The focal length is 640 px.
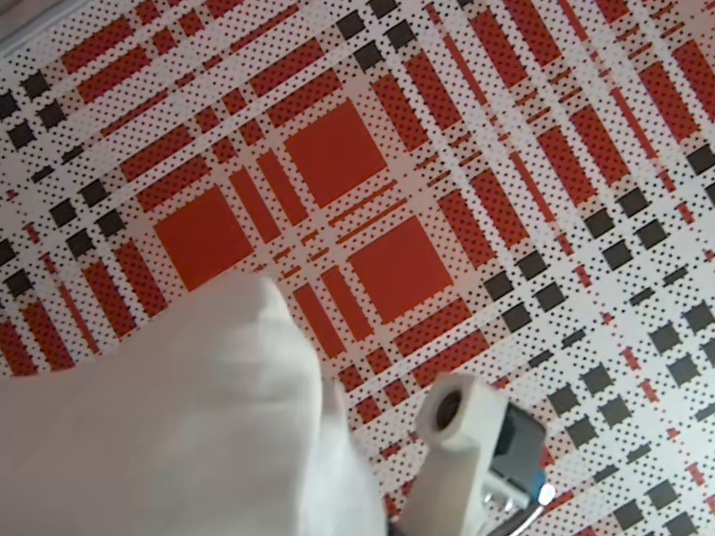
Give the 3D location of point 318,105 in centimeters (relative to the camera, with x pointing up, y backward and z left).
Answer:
(13.8, -58.1, 3.6)

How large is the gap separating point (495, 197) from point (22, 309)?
0.445m

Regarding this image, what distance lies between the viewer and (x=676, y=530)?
23.13 inches

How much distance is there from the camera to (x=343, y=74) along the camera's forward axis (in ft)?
1.902

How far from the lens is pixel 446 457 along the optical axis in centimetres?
27.8

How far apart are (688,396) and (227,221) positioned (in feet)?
1.423

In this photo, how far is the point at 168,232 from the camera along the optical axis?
1.918 ft

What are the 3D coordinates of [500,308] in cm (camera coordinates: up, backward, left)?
(-3.3, -58.4, -12.6)

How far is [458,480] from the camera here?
10.62 inches

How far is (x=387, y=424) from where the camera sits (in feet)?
1.929

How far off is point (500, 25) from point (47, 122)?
422 mm

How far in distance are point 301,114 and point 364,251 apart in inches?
5.10

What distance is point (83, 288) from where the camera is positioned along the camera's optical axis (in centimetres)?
58.7

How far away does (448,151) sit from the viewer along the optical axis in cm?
58.1

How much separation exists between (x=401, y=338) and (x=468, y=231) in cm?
10.8

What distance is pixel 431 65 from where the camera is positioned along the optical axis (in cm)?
57.9

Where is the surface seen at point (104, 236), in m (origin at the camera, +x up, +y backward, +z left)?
(0.027, -0.585, 0.234)

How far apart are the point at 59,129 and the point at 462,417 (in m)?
0.481
